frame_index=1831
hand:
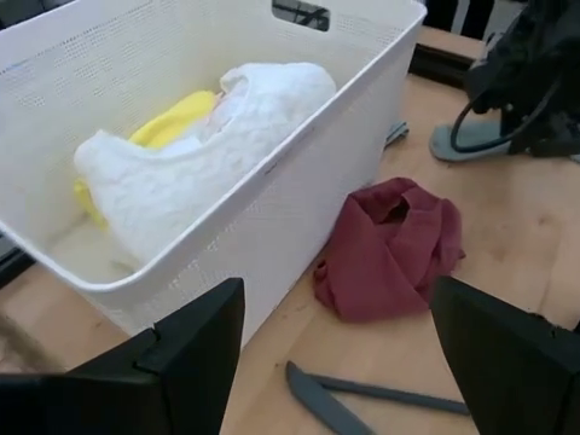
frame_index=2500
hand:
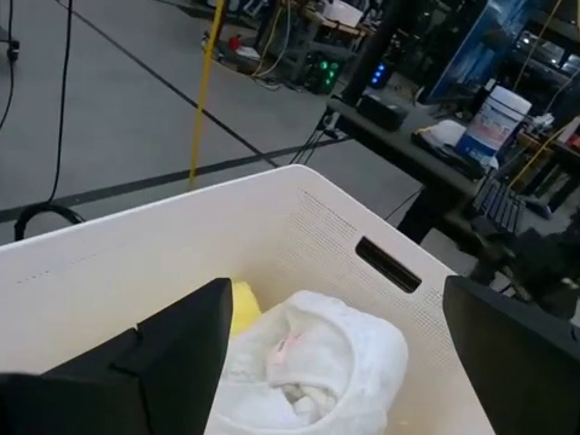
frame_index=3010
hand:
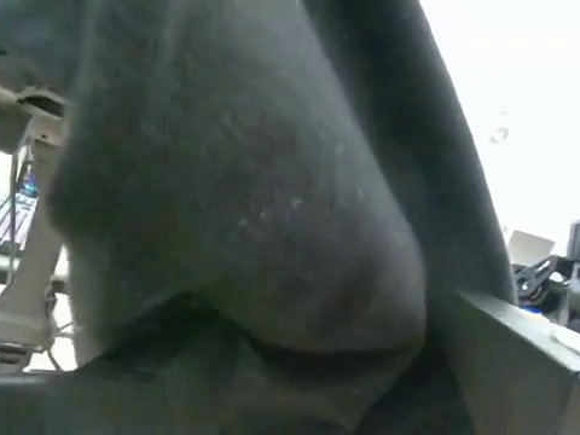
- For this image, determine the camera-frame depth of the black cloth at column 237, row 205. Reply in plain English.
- 3.0 in.
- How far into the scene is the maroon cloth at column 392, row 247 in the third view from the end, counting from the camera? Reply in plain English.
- It's 15.7 in away.
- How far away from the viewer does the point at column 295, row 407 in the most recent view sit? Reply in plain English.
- Approximately 3.6 in.
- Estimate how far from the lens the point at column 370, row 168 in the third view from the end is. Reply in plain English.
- The camera is 17.7 in from the point at column 370, row 168 in the third view from the end.
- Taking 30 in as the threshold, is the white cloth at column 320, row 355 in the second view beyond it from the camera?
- no
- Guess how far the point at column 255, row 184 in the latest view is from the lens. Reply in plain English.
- About 3.1 in from the camera.
